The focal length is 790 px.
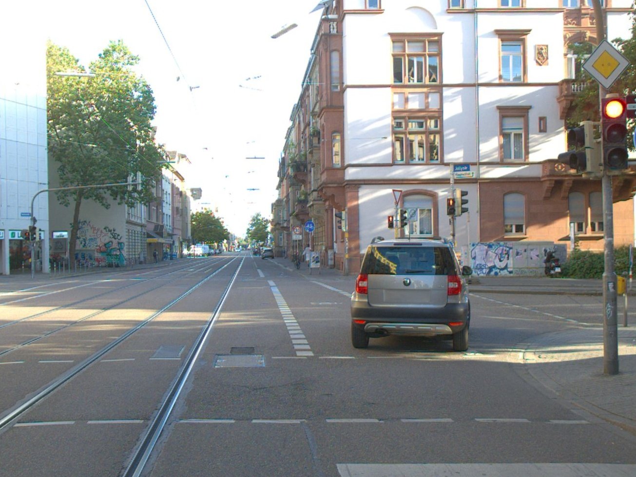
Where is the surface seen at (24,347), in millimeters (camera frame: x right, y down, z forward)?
(-4859, 1713, 12837)

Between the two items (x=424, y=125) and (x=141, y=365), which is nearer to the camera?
(x=141, y=365)

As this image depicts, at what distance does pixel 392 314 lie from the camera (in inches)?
450

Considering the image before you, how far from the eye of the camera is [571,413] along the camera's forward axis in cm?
773

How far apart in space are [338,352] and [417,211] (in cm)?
2651

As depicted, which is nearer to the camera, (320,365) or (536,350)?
(320,365)

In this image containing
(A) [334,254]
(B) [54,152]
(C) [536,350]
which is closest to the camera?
(C) [536,350]

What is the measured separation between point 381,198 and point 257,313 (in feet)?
80.5

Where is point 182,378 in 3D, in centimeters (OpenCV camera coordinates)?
(-165, 163, 955)

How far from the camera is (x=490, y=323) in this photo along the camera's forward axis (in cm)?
1594

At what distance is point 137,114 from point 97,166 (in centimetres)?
674

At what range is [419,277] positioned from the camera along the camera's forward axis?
37.6 ft

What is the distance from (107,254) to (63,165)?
9251 millimetres

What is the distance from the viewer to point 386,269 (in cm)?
1165

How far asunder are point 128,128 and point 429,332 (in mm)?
60573

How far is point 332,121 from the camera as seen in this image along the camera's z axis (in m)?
43.9

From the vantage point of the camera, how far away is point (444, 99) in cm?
4282

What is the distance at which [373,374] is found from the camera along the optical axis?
980cm

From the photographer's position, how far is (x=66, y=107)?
211 ft

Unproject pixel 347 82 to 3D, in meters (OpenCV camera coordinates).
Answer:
(1.57, -7.99, 42.46)

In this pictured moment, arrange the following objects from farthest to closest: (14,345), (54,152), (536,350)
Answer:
(54,152), (14,345), (536,350)

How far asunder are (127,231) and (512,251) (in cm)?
4775

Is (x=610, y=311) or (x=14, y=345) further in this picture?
(x=610, y=311)
